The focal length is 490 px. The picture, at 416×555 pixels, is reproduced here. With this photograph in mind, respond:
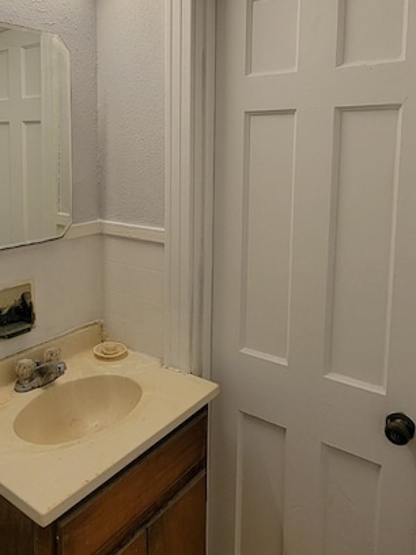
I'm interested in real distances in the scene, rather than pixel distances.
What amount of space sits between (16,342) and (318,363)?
0.83m

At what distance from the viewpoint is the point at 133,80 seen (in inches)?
55.5

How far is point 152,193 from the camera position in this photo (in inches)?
57.5

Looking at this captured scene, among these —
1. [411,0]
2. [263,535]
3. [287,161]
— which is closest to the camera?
[411,0]

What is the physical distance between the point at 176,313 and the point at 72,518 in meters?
0.61

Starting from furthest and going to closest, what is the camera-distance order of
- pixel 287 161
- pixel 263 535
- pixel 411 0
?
pixel 263 535
pixel 287 161
pixel 411 0

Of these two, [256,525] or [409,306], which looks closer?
[409,306]

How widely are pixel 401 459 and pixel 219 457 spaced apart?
54 centimetres

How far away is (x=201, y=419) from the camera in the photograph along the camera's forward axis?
145 cm

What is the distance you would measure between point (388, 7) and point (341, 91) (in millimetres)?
203

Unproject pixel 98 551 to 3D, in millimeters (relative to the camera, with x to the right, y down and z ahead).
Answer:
(-244, 573, 1128)

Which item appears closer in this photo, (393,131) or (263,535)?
(393,131)

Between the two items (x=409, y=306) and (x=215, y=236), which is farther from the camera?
(x=215, y=236)

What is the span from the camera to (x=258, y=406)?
4.89ft

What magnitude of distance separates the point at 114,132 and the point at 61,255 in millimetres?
419

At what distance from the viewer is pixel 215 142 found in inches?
54.6

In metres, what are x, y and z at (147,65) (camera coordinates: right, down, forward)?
(-0.18, -0.63, 1.37)

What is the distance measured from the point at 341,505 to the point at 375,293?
572 mm

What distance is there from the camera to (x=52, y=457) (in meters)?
1.09

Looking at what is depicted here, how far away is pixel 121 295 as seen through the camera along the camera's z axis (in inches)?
63.7

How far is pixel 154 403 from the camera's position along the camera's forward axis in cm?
134

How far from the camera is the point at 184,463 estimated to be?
1.39 meters

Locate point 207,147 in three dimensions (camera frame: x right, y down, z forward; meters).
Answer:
(-0.01, -0.38, 1.37)
